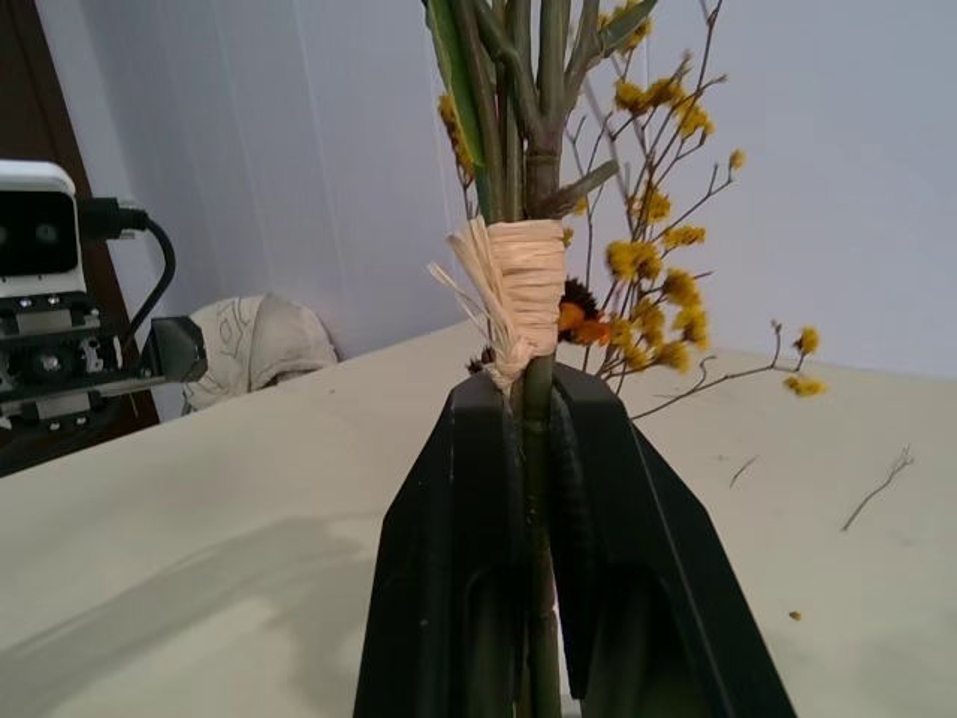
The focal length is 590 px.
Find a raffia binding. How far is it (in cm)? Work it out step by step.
Position in the image: (512, 292)
Edge pixels: (478, 217), (553, 349)
Apparent span = √((553 - 478)² + (349 - 217)²) = 152 px
Actual span ≈ 2.3 cm
Distance = focal length · actual span / apparent span = 590 · 2.3 / 152 = 8.9 cm
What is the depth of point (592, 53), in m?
0.098
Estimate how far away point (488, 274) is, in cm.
8.9
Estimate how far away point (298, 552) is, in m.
0.416
